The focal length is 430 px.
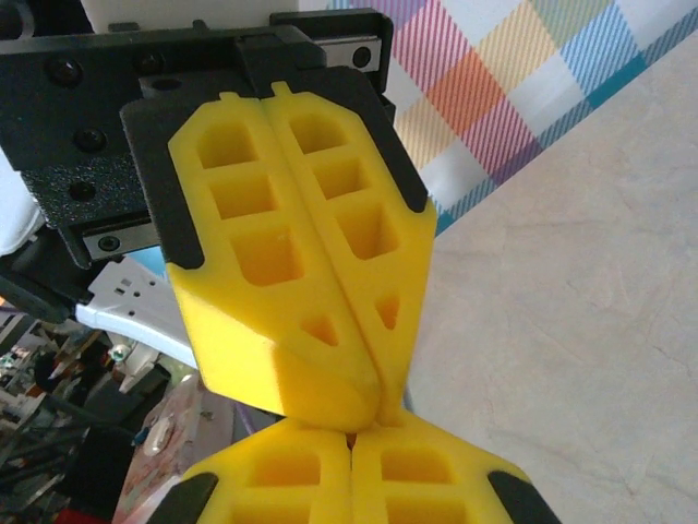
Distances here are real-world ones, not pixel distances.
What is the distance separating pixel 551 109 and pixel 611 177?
0.684 ft

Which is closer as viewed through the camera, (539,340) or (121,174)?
(121,174)

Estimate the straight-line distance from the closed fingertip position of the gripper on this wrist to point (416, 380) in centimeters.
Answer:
43.7

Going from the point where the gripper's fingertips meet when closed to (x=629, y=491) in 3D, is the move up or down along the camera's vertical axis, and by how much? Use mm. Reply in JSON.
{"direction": "down", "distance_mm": 123}

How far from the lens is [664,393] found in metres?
0.316

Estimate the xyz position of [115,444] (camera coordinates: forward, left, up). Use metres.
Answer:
(2.858, 1.540, -1.220)

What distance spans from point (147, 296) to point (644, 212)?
492mm

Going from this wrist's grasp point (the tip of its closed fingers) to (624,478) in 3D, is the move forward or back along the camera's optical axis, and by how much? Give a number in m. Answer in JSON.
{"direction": "forward", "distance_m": 0.209}

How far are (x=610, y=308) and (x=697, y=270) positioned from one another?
0.234 ft

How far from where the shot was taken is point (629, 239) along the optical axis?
0.417 meters

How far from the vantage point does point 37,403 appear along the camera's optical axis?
2.846 metres

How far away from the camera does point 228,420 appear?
733 mm

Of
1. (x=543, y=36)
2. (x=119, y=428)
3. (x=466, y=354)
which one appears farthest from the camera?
(x=119, y=428)

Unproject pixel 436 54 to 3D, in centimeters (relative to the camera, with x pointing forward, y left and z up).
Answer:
(59.2, -12.9, 29.1)

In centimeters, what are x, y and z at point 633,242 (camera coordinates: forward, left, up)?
(41.3, -28.1, 2.0)

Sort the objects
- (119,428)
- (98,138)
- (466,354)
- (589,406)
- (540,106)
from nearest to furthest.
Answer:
(98,138)
(589,406)
(466,354)
(540,106)
(119,428)

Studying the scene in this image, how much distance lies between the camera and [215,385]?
80mm

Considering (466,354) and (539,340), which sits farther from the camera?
(466,354)

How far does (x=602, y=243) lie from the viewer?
0.437 m

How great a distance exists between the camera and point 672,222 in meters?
0.396

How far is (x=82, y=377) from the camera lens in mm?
3546

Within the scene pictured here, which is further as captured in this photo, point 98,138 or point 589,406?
point 589,406

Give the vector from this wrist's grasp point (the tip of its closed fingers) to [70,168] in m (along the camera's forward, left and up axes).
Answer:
(0.007, 0.065, 0.057)

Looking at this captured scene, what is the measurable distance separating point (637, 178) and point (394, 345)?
50.6cm

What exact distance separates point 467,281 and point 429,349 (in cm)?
10.3

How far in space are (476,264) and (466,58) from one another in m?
0.292

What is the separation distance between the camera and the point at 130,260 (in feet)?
1.331
